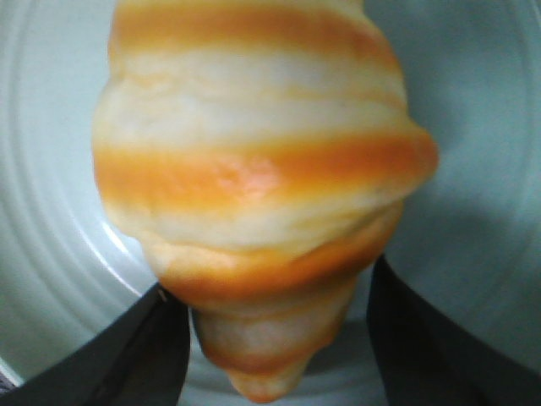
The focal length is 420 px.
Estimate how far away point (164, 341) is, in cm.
9.3
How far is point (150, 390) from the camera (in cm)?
6.5
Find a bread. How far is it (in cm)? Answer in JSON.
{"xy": [262, 152], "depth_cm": 7.4}
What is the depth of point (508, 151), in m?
0.121
